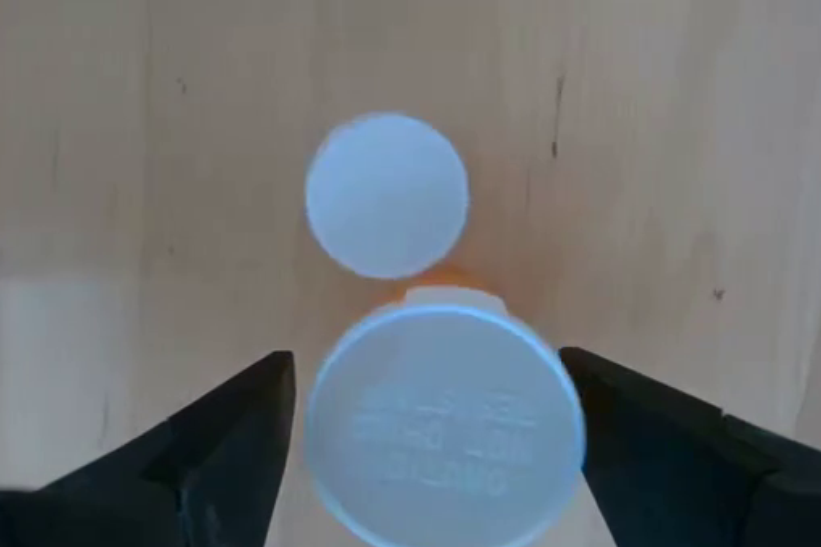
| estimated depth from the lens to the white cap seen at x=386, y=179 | 3 inches |
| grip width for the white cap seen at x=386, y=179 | 1 inch |
